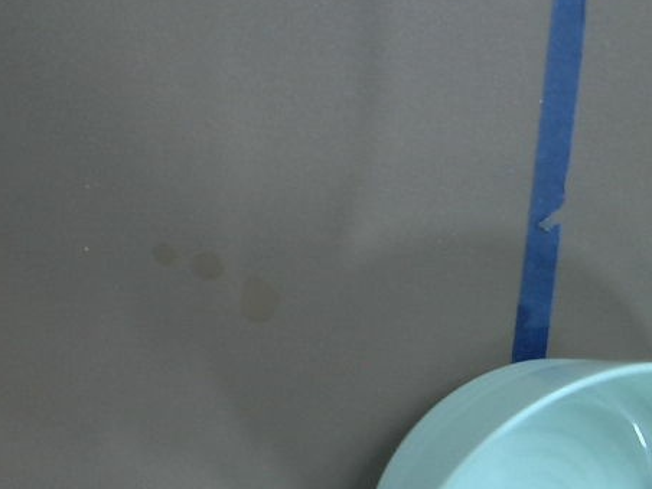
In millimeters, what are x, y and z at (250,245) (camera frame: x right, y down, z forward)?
(-25, 0, 218)

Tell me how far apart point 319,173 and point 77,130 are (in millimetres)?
76

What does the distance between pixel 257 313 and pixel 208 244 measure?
0.091ft

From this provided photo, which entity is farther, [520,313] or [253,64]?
[520,313]

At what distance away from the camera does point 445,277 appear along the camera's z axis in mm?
229

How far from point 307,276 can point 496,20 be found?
105 millimetres

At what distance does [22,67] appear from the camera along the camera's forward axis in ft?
0.669

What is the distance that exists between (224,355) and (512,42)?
0.465ft

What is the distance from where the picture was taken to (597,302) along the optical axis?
239 millimetres

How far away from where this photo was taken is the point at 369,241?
22.4 cm

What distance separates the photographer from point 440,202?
0.227 m

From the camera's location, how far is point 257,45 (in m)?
0.213

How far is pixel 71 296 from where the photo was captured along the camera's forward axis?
21.2 centimetres

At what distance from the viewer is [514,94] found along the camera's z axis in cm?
22.7

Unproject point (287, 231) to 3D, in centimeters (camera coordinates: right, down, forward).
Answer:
(-1.3, -0.4, 22.0)

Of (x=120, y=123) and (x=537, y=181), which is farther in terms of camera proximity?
(x=537, y=181)

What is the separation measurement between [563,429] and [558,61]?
12.2 centimetres

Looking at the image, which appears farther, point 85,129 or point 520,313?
point 520,313

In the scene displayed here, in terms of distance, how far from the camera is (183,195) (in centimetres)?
21.4

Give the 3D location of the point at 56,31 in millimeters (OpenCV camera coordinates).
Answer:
(-81, -64, 204)

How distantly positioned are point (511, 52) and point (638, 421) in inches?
4.98
